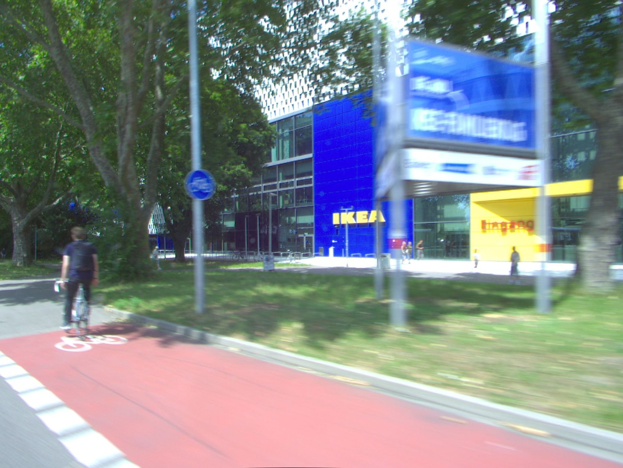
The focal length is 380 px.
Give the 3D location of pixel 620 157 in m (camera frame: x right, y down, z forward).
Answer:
(7.42, -1.77, 9.64)

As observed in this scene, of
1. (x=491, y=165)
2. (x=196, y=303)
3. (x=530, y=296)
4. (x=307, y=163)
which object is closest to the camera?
(x=491, y=165)

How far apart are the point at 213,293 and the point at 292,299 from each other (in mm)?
2569

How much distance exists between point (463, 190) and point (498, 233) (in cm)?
2326

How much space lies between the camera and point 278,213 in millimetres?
43555

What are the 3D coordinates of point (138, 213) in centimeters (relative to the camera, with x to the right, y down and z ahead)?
(-591, -69, 1278)

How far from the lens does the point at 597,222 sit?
9763 millimetres

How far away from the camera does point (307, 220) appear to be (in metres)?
53.5

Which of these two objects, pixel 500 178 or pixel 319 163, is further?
pixel 319 163

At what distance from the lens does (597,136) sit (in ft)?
32.7

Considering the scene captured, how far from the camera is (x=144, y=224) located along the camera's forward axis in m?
13.5

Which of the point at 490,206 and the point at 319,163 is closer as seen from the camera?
the point at 490,206

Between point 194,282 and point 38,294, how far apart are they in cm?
462

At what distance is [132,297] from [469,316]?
792 centimetres

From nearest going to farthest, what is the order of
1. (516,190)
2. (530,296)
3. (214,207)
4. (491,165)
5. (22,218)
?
(491,165) < (516,190) < (530,296) < (22,218) < (214,207)

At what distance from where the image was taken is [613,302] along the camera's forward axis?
876cm

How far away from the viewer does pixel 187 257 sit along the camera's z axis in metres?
45.7

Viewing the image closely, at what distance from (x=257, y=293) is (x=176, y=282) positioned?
15.1 feet

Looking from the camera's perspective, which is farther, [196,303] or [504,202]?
[504,202]

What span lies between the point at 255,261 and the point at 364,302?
86.9 ft

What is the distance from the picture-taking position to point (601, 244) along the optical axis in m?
9.63

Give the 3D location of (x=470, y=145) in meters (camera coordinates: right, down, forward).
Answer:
(2.59, -1.38, 6.42)

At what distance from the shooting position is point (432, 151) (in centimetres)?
604
